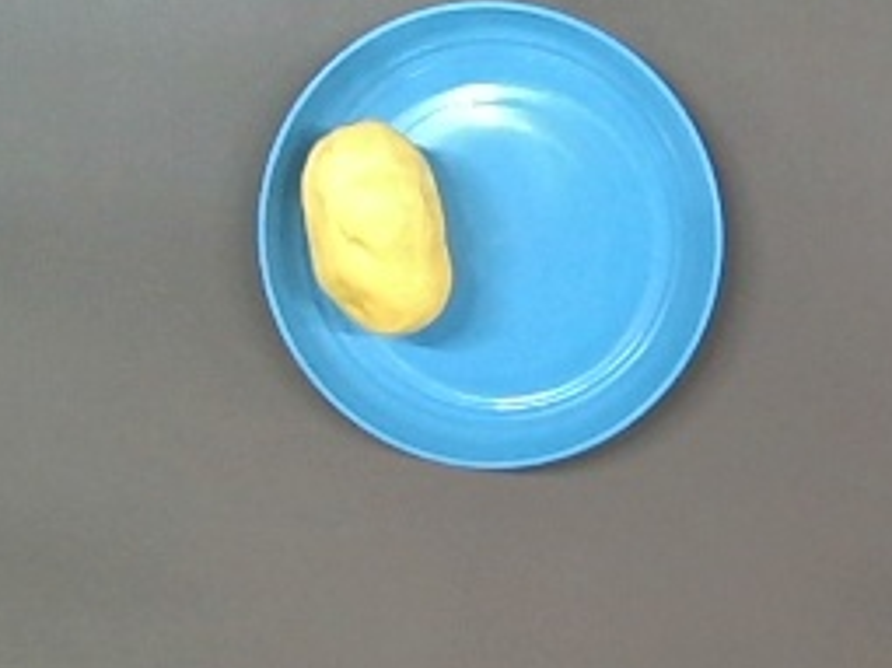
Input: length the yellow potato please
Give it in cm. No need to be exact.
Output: 9 cm
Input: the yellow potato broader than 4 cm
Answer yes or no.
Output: yes
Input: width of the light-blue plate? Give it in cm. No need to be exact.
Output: 20 cm
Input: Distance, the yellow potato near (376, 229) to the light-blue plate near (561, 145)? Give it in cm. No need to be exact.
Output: 9 cm
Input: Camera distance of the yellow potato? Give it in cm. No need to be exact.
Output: 55 cm
